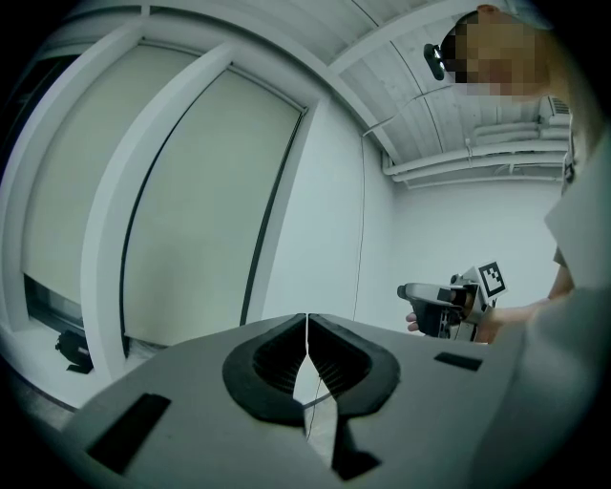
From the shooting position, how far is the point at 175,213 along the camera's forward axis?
60.5 centimetres

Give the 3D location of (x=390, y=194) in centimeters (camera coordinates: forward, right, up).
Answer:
(169.0, 110.3, 65.5)

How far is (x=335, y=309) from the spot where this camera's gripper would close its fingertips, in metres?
1.04

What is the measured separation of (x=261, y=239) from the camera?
3.010 feet

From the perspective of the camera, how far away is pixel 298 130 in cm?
102.3

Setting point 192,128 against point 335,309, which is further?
point 335,309

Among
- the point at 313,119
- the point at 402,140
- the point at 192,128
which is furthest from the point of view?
the point at 402,140

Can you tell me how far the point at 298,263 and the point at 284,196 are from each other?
399mm

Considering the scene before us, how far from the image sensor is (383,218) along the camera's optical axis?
59.41 inches

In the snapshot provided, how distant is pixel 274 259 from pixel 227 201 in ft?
1.49

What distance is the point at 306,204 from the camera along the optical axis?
33.29 inches

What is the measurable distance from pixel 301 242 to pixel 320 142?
0.73 metres

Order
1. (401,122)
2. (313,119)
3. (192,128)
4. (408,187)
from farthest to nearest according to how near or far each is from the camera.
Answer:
(408,187)
(401,122)
(313,119)
(192,128)

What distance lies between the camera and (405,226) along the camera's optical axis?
1642 millimetres

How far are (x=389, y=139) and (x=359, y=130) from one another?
34.3cm

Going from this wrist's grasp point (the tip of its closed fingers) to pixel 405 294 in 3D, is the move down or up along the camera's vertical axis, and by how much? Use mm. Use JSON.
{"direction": "down", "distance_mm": 32}

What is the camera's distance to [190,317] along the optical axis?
65.4 cm

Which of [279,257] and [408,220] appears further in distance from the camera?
[408,220]

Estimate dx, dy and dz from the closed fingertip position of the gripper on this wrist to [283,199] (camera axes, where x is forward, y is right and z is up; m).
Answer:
(0.723, -0.149, 0.322)

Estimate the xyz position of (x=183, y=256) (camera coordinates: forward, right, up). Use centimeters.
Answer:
(64.4, -66.4, -6.6)

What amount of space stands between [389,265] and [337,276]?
997 mm

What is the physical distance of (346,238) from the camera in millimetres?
1083

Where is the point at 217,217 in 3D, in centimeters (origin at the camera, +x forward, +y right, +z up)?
(74.9, -51.5, 15.5)

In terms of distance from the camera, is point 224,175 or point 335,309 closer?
point 224,175

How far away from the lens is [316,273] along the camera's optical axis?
0.90 meters

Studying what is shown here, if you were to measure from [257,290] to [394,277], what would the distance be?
1.57 meters

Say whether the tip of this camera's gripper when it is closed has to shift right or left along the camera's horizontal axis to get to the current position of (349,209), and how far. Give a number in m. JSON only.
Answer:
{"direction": "right", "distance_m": 0.335}
